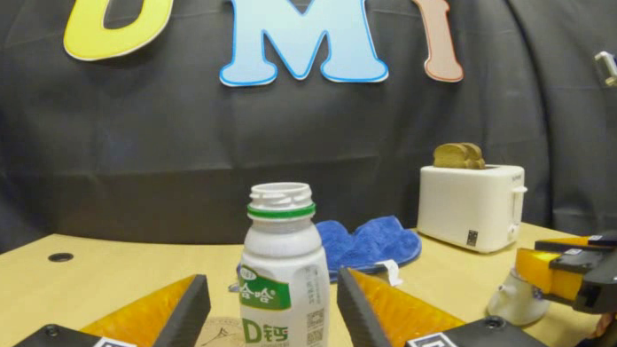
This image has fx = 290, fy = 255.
Query: Okay, the spot at pixel x=310, y=40 versus the round coaster at x=221, y=342: which one's closer to the camera? Use a full sentence.
Result: Looking at the spot at pixel x=310, y=40 and the round coaster at x=221, y=342, the camera sits closer to the round coaster at x=221, y=342.
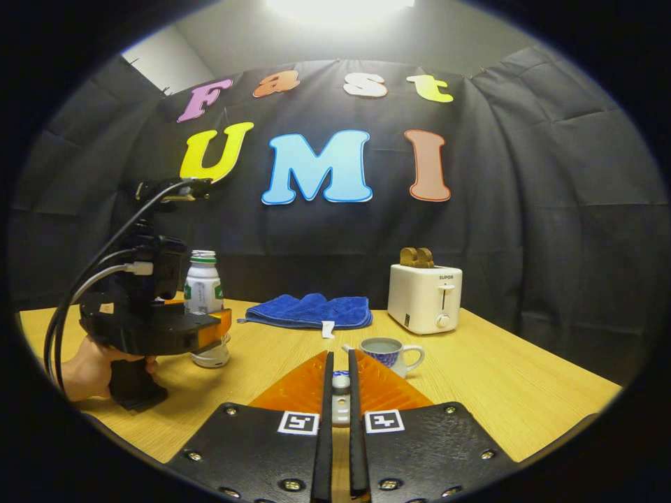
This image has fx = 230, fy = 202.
Query: Okay, the blue cloth at x=308, y=311 versus the white toaster at x=425, y=299: which one's closer to the camera? Use a full sentence.
Result: Looking at the blue cloth at x=308, y=311 and the white toaster at x=425, y=299, the camera sits closer to the white toaster.
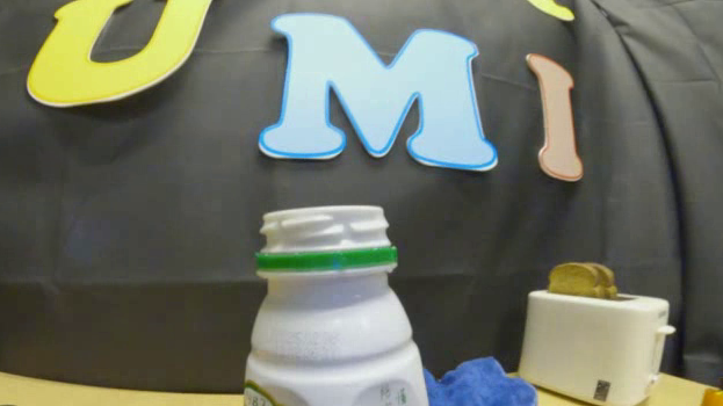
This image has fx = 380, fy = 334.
Query: Okay, the spot at pixel x=513, y=385 versus the spot at pixel x=613, y=103: which one's closer to the camera? Use a full sentence.
Result: Looking at the spot at pixel x=513, y=385 and the spot at pixel x=613, y=103, the camera sits closer to the spot at pixel x=513, y=385.
